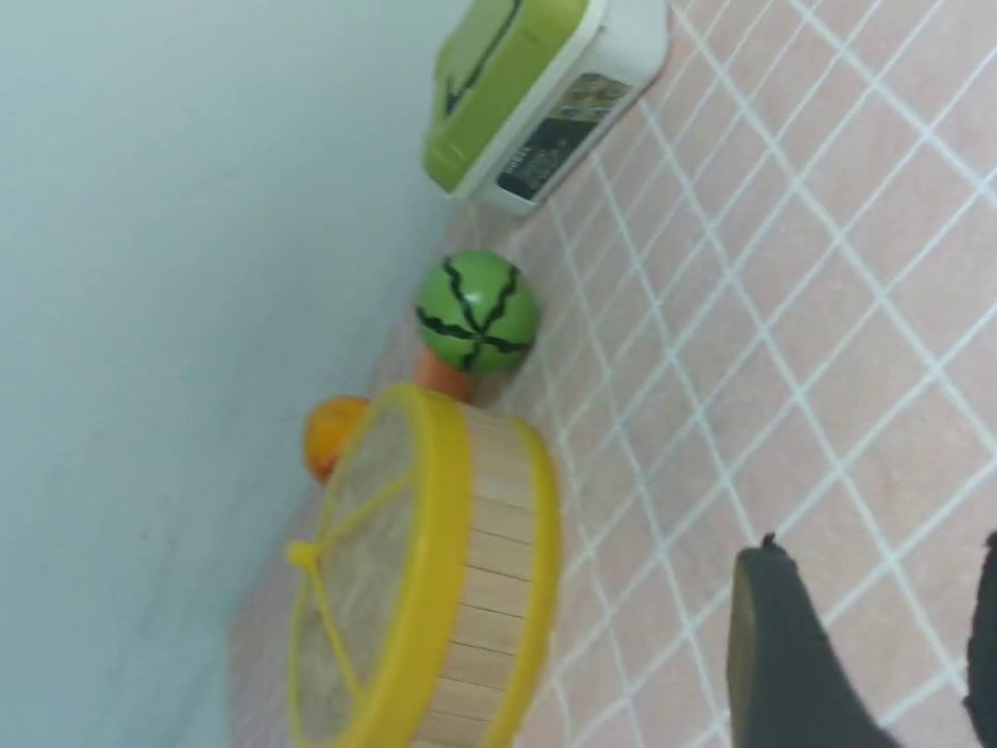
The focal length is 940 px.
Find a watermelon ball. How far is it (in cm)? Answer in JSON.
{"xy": [477, 310], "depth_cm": 57.0}
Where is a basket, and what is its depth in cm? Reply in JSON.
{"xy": [430, 564], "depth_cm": 46.6}
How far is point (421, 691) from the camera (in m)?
0.47
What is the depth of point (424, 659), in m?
0.46
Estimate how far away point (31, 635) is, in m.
1.14
